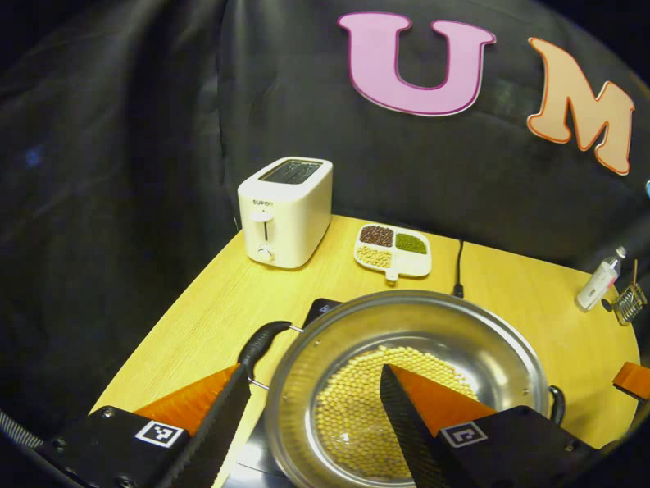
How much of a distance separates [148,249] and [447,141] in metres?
0.705

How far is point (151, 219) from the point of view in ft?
1.607

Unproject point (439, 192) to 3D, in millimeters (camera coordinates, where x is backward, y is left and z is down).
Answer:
(-552, -263, -138)

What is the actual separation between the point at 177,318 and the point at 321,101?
568 millimetres

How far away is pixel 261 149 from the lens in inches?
24.21

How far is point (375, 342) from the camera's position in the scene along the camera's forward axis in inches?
10.63

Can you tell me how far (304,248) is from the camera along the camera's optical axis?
0.455 metres

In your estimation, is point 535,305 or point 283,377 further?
point 535,305

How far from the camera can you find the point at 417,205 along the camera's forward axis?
59.3cm

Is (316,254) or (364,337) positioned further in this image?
(316,254)

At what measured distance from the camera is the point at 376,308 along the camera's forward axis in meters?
0.252

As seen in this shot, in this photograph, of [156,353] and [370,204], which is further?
[370,204]

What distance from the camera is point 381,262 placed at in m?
0.478

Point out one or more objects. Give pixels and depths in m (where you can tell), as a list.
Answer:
- dark induction cooktop (249,484)
- toaster (284,211): 0.393 m

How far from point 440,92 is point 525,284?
50.0 centimetres

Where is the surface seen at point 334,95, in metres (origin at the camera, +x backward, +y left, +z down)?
(-0.492, -0.023, -0.372)

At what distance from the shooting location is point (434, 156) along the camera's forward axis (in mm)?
504

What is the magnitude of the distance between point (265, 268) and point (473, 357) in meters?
0.379
